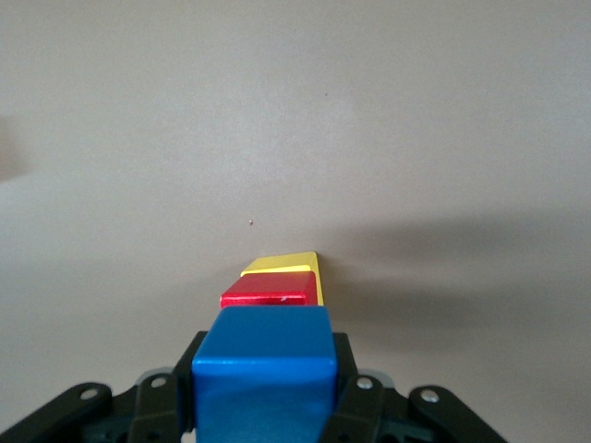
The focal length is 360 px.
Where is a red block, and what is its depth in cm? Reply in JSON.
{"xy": [268, 288], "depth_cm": 19.9}
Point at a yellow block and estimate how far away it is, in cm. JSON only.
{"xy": [300, 262], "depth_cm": 24.9}
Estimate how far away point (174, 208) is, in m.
0.294
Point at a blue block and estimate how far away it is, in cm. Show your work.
Position in the image: (265, 359)
Opposite edges: (193, 374), (336, 374)
Apparent size = 336 − 193 = 143 px
Actual size ≈ 4.9 cm
Depth = focal length × actual size / apparent size = 360 × 4.9 / 143 = 12.3 cm
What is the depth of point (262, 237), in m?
0.287
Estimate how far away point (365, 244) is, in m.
0.277
